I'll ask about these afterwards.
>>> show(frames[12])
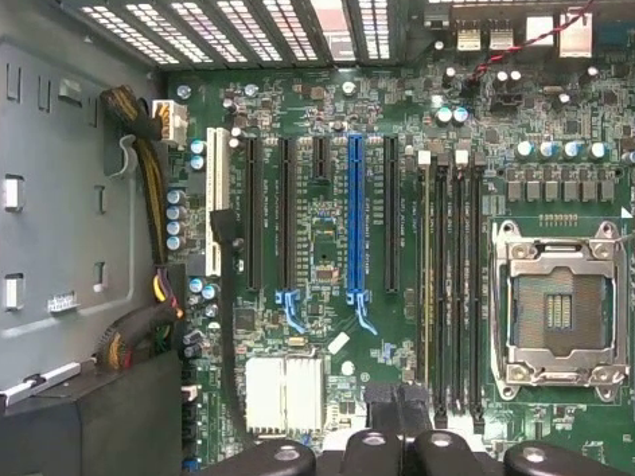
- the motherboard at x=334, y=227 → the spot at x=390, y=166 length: 4.9cm
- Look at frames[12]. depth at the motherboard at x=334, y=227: 31.4cm
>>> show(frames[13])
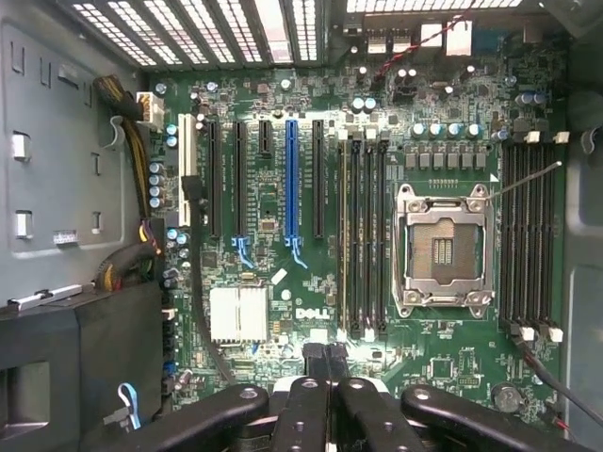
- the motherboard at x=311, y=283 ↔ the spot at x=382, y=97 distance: 15.5cm
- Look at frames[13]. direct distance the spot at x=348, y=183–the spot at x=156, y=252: 14.8cm
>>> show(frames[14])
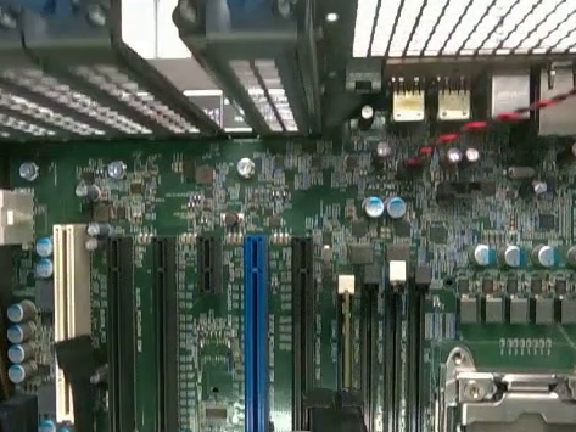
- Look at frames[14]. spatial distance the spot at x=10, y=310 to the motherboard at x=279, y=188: 13.2cm
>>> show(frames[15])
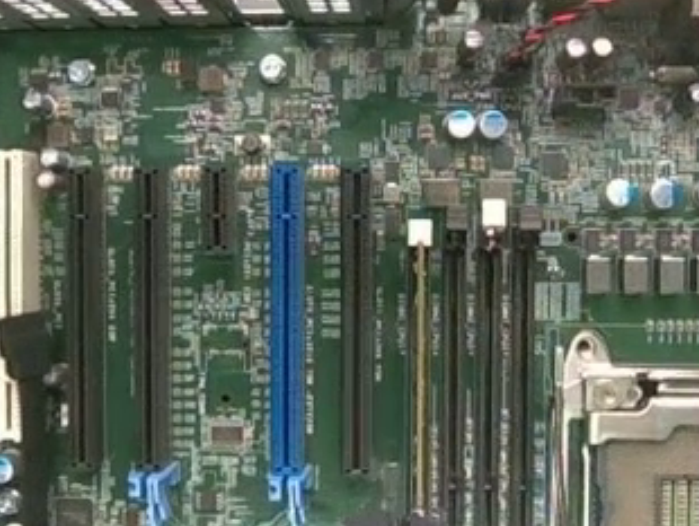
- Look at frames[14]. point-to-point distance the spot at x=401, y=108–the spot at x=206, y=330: 12.6cm
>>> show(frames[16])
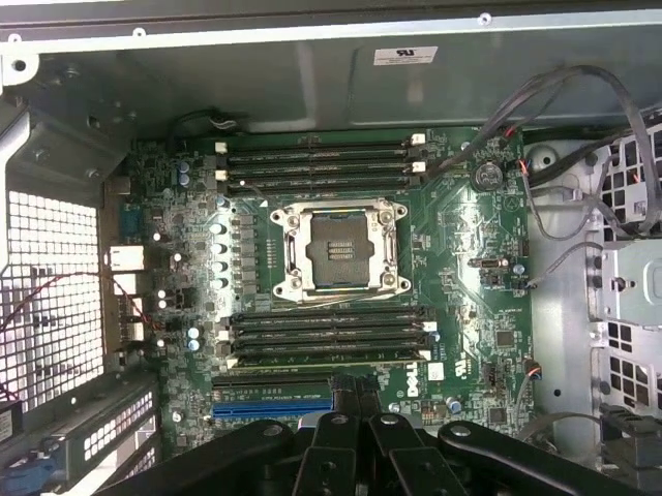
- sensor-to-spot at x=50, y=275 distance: 22.5cm
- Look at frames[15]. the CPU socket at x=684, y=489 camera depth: 26.1cm
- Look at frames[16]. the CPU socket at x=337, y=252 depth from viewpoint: 30.7cm
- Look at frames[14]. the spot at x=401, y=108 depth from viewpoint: 19.3cm
